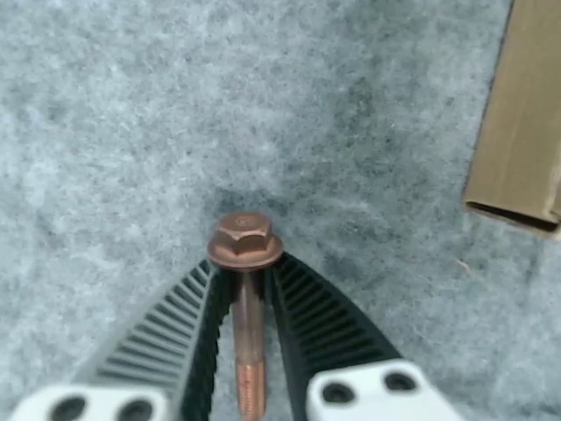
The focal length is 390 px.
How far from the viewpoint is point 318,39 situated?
0.442 feet

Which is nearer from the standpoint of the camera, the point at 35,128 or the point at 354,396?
the point at 354,396

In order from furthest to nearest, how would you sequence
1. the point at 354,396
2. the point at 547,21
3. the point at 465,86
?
1. the point at 465,86
2. the point at 547,21
3. the point at 354,396

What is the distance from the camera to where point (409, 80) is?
0.14 metres

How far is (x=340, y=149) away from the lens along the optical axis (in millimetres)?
139

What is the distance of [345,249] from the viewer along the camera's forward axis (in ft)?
0.47

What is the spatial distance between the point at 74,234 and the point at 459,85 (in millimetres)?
143

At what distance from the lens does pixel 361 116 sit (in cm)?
13.8

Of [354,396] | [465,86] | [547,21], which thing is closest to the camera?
[354,396]

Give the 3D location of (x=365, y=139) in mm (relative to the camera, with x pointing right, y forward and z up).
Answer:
(30, 139, 26)

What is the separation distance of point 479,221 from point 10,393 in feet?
0.58

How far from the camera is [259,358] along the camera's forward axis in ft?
0.41

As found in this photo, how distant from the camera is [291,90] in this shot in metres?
0.14

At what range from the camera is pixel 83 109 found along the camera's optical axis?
0.13m

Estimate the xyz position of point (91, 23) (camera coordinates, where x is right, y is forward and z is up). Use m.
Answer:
(-0.060, 0.127, 0.061)

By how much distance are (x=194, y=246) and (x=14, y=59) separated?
83mm

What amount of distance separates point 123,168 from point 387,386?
4.08 inches

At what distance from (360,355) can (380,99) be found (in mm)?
91

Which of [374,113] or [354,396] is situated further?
[374,113]

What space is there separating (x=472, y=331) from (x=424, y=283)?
27 millimetres

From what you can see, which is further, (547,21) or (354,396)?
(547,21)

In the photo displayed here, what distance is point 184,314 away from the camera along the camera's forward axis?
0.10 m

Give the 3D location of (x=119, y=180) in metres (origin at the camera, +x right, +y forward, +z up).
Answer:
(-0.053, 0.132, 0.011)
